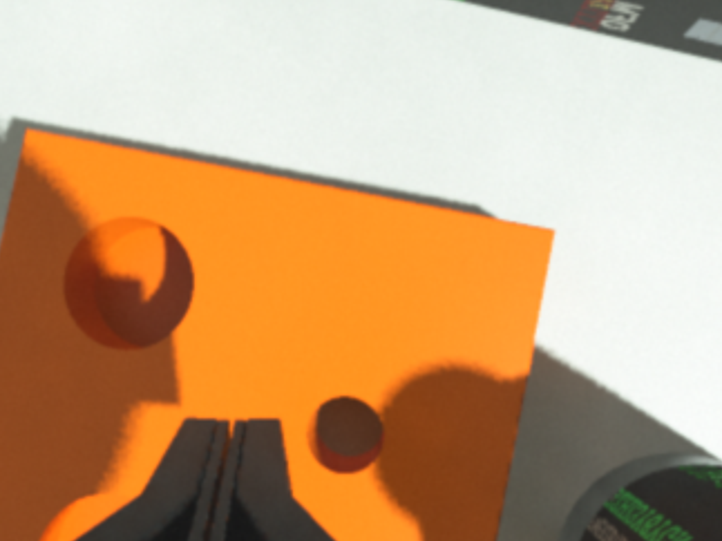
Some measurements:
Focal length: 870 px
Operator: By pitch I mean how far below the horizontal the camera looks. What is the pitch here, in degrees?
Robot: 86
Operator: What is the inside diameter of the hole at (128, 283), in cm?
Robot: 2.6
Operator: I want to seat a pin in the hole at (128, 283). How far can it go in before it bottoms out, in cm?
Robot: 1.8
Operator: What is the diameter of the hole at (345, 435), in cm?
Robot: 1.5
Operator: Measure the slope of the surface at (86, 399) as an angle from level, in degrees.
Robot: 0
